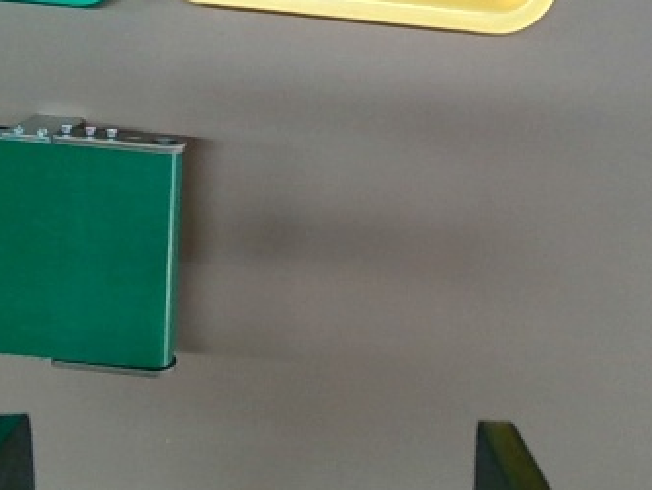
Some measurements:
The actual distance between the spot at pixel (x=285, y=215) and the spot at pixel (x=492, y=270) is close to 15.7 cm.
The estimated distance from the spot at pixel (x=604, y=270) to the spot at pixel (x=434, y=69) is 19.5 cm.
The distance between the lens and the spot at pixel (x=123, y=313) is 50.5 cm.
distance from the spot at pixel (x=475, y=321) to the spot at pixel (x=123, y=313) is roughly 25.5 cm
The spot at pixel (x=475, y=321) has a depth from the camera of 57.6 cm.
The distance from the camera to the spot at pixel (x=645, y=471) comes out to 61.8 cm.
